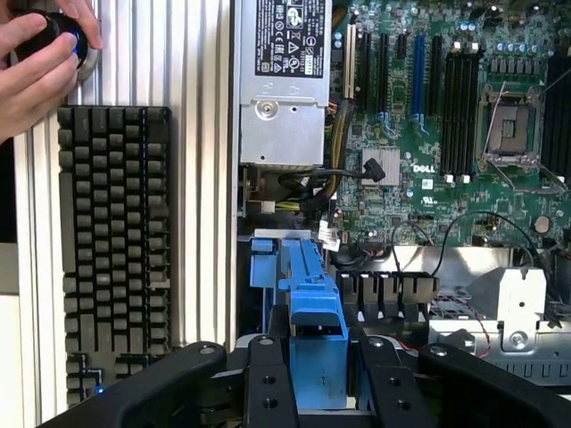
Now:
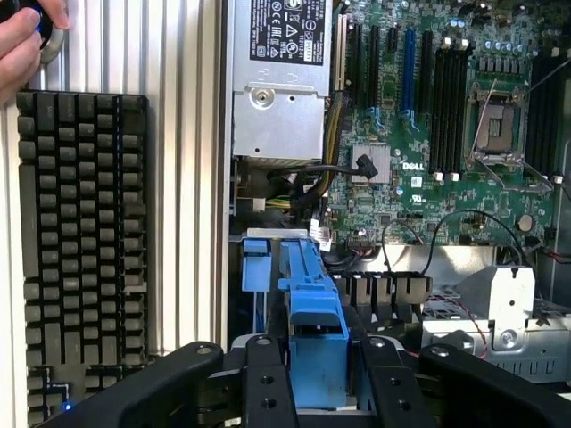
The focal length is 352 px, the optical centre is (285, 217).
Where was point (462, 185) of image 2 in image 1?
[474, 186]
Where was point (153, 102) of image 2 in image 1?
[175, 113]
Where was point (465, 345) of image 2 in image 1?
[466, 344]
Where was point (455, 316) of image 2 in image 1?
[463, 317]
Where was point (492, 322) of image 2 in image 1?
[500, 323]
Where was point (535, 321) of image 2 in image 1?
[547, 323]
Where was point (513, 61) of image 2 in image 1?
[527, 62]
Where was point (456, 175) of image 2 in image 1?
[467, 177]
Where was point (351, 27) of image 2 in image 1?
[360, 35]
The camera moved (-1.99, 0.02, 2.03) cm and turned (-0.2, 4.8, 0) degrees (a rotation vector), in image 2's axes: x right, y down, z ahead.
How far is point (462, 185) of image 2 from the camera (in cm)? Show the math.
Match in image 1: (474, 186)
Lens distortion: small
Without the rotation = (474, 186) rotated by (0.2, -4.8, 0) degrees = (438, 186)
Shift in x = 438 − 462 = -24 px
Pixels from centre = 438 − 285 = 153 px
Depth = (focal length × move right − pixels from centre × move ahead) ÷ shift = (352 × (-1.99) − 153 × 2.03) ÷ (-24) = (-700.48 − 310.59) ÷ (-24) = -1011.07 ÷ (-24) = 42.1 cm
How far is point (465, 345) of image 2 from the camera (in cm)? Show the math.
Match in image 1: (466, 344)
Lens distortion: small
Without the rotation = (466, 344) rotated by (0.2, -4.8, 0) degrees = (430, 338)
Shift in x = 430 − 465 = -35 px
Pixels from centre = 430 − 285 = 145 px
Depth = (focal length × move right − pixels from centre × move ahead) ÷ shift = (352 × (-1.99) − 145 × 2.03) ÷ (-35) = (-700.48 − 294.35) ÷ (-35) = -994.83 ÷ (-35) = 28.4 cm
